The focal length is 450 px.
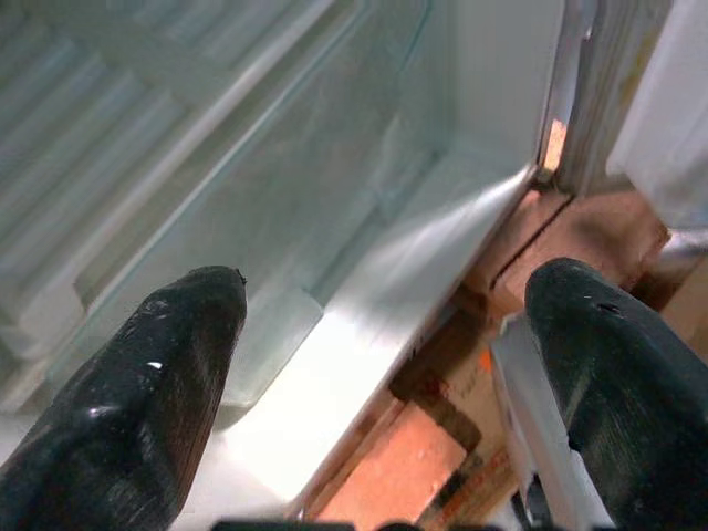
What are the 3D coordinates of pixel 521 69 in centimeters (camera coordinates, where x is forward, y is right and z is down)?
(34.8, 12.8, -15.6)

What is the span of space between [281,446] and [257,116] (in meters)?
0.272

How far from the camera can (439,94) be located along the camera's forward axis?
1.302ft

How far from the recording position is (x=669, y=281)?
535 millimetres

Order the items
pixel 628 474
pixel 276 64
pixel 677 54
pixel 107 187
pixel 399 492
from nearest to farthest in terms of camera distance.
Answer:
1. pixel 628 474
2. pixel 107 187
3. pixel 276 64
4. pixel 677 54
5. pixel 399 492

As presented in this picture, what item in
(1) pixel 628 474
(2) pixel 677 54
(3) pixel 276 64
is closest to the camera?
(1) pixel 628 474

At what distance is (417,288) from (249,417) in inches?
7.41

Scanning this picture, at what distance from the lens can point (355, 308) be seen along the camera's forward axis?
0.411 m

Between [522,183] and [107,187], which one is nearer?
[107,187]

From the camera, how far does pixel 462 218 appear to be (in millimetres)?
421

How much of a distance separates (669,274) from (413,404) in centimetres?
35.2

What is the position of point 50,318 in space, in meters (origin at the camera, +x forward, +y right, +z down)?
(0.198, -0.138, 0.023)

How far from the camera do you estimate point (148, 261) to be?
0.744 feet

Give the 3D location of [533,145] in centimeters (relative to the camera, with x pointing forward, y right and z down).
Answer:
(41.2, 16.2, -11.3)

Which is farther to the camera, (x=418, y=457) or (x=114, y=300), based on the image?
(x=418, y=457)

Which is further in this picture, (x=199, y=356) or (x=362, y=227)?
(x=362, y=227)

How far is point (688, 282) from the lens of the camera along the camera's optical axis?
519 millimetres

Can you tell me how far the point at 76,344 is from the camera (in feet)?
0.711

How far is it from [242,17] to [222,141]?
0.062m

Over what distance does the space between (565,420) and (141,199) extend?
19.0 cm

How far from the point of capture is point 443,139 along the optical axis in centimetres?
44.5

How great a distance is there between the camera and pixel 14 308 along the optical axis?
7.30 inches

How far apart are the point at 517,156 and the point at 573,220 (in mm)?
94
